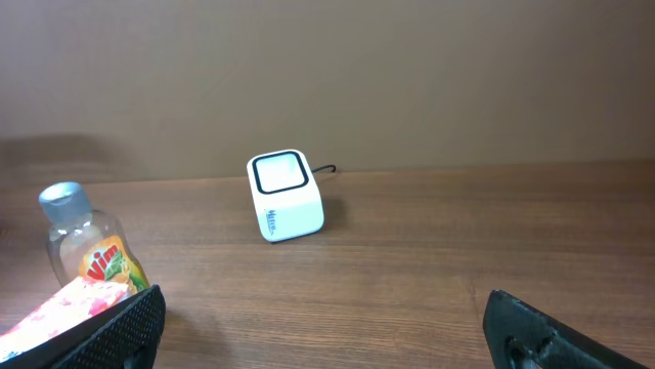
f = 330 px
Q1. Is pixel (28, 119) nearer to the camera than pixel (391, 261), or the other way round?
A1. That's pixel (391, 261).

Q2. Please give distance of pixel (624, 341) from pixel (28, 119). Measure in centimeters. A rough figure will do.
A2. 101 cm or so.

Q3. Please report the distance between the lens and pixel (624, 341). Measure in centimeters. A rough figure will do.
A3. About 27 cm.

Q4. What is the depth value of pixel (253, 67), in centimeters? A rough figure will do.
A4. About 57 cm from the camera.

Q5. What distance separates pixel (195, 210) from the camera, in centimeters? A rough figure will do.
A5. I'd estimate 57 cm.

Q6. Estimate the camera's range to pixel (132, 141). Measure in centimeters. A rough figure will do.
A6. That's 69 cm.

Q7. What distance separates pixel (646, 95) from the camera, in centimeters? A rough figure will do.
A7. That's 50 cm.

